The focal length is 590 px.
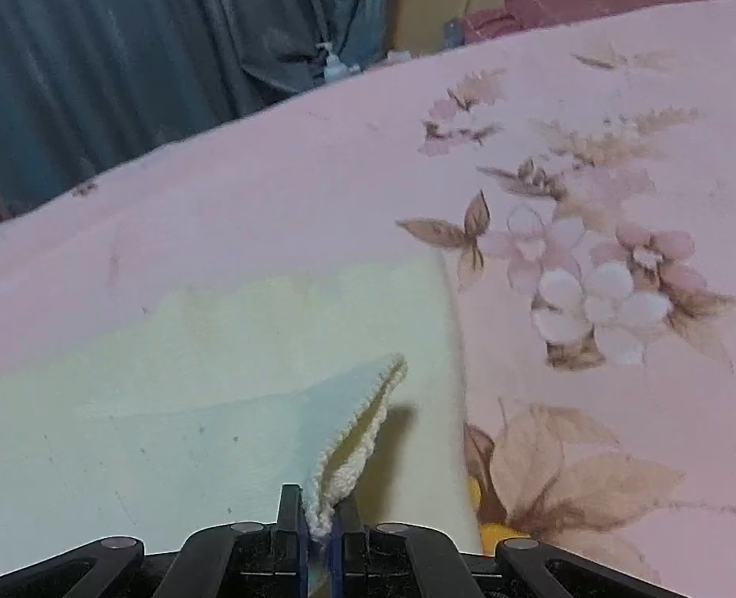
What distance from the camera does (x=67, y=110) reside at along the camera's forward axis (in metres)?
1.363

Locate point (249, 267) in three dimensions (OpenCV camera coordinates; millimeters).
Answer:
(-62, -17, 308)

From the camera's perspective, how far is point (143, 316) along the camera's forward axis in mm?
299

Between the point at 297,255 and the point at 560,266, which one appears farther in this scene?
the point at 297,255

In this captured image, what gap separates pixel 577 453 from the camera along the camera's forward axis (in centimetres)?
18.6

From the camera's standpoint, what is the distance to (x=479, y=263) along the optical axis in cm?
27.1

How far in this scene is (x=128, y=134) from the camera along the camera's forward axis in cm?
144.7

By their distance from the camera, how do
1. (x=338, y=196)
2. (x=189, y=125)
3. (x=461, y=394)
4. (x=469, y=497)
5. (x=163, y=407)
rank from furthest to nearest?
1. (x=189, y=125)
2. (x=338, y=196)
3. (x=163, y=407)
4. (x=461, y=394)
5. (x=469, y=497)

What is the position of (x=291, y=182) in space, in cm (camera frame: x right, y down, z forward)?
(-4.8, -7.4, 36.8)

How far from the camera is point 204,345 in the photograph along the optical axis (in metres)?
0.269

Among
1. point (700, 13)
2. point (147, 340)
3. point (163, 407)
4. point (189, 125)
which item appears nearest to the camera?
point (163, 407)

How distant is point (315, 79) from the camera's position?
142.3 cm

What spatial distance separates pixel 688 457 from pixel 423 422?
95 millimetres

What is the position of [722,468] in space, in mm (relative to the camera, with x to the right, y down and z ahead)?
(119, 52, 164)

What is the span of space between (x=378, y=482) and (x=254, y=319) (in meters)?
0.124

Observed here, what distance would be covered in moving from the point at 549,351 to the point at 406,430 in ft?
0.218

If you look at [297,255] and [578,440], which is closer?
[578,440]

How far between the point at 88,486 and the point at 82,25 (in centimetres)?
143.0

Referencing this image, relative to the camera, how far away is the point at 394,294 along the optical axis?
0.265m

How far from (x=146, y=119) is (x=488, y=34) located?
2.997 ft

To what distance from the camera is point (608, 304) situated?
0.761ft

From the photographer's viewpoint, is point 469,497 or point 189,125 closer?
point 469,497
